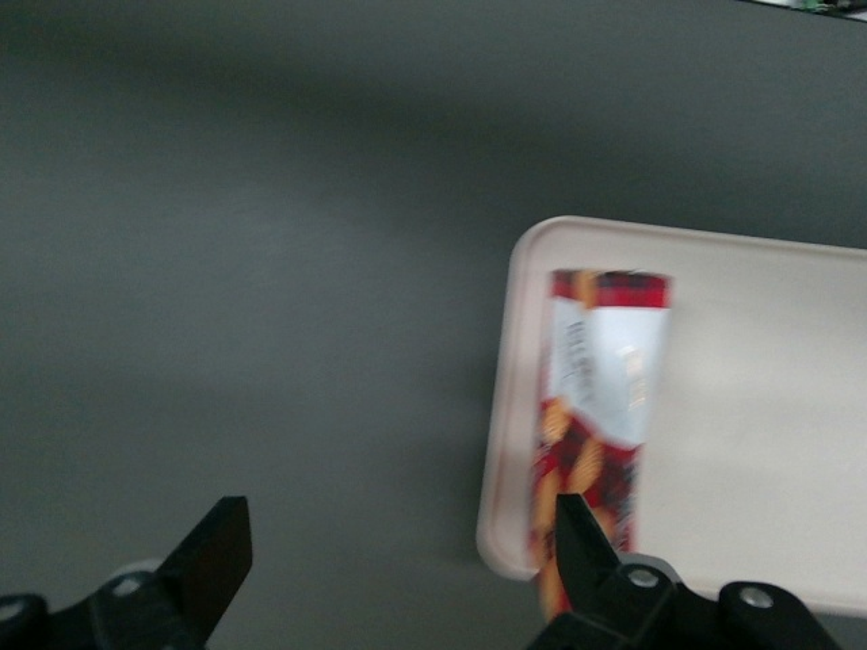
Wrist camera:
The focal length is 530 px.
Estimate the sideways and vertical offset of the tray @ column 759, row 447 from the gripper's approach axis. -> The sideways and vertical offset from the gripper's axis to the tray @ column 759, row 447 is 25.2cm to the right and 7.0cm down.
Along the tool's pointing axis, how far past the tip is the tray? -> The remaining forward travel before the fingers are even with the tray is 21.3cm.
